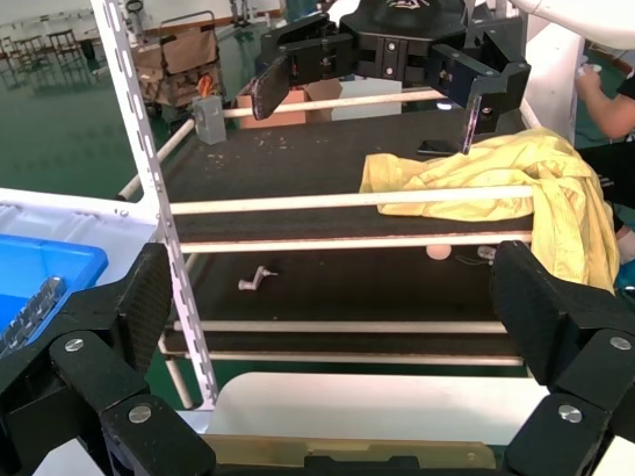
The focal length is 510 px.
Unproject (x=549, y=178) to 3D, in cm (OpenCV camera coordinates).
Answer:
(54.5, -14.1, 120.2)

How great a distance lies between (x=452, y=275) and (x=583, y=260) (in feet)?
1.97

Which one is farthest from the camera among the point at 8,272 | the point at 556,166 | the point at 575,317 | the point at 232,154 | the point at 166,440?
the point at 232,154

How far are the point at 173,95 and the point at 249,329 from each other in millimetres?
3365

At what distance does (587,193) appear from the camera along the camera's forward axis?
3.946 feet

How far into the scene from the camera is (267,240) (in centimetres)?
124.4

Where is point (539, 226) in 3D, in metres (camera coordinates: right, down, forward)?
(0.517, -0.026, 1.196)

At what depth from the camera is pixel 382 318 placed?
159.5cm

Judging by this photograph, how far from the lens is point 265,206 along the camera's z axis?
4.256ft

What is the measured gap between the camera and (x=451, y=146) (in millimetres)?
1531

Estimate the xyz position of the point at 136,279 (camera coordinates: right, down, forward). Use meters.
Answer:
(-0.048, 0.011, 0.132)

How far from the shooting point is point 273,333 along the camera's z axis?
1.58 metres

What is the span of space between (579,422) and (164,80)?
185.07 inches

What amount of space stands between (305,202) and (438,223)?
0.34 meters

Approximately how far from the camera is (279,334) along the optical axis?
5.185 feet

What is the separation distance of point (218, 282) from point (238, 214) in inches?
17.58

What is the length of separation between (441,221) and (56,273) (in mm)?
973

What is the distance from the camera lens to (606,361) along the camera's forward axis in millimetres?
100

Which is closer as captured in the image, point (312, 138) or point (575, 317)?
point (575, 317)

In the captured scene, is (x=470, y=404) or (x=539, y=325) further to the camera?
(x=470, y=404)

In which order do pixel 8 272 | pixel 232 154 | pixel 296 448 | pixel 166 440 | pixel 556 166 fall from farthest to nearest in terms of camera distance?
pixel 232 154, pixel 556 166, pixel 296 448, pixel 8 272, pixel 166 440

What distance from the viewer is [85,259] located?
500 mm

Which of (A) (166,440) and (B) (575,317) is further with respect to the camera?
(B) (575,317)
